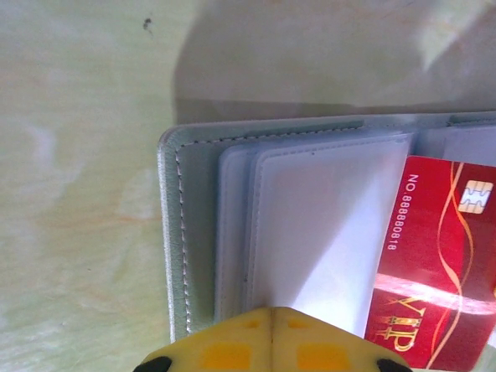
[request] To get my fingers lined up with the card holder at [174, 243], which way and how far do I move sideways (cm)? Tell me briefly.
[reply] It comes to 2.3 centimeters to the left.
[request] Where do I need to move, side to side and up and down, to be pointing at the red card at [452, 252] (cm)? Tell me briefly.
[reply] 6.1 centimeters to the right and 0.3 centimeters up.
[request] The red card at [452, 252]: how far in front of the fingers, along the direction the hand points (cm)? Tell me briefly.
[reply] 2.1 centimeters in the pointing direction.
